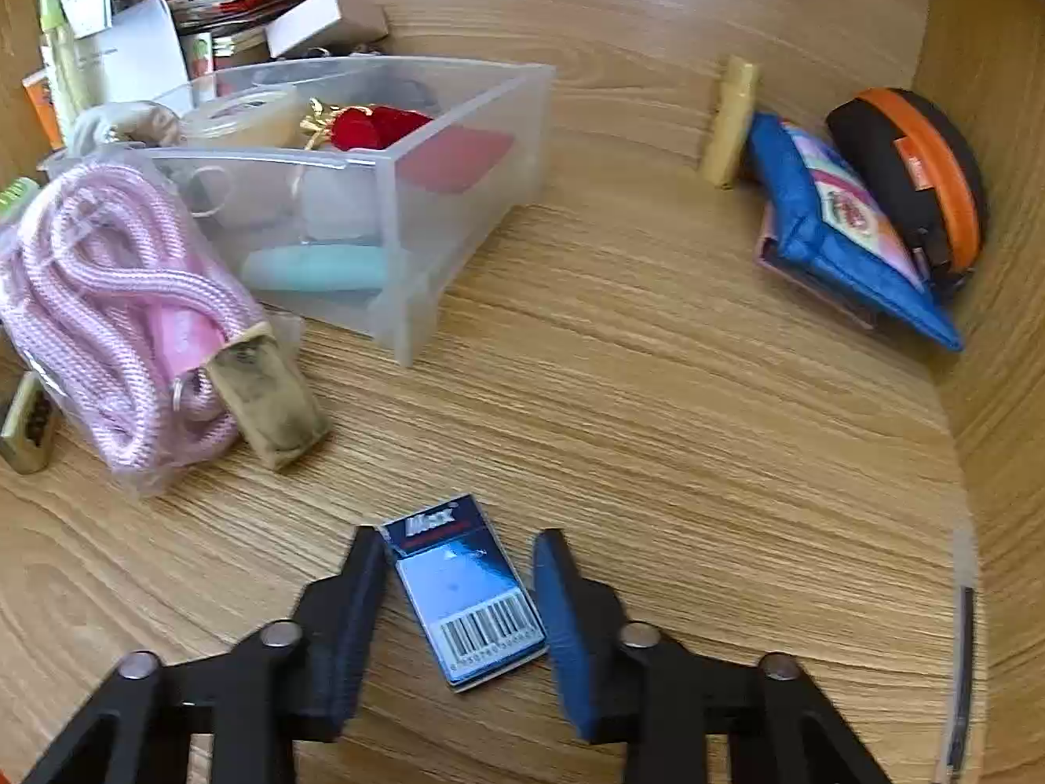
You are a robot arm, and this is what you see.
Question: Which way does the blue pouch travel if it's shoved inward, toward the photo's middle, right or left?
Answer: left

Question: If the photo were rotated 180 degrees, which side would the blue pouch end up on, left or right?
Answer: left

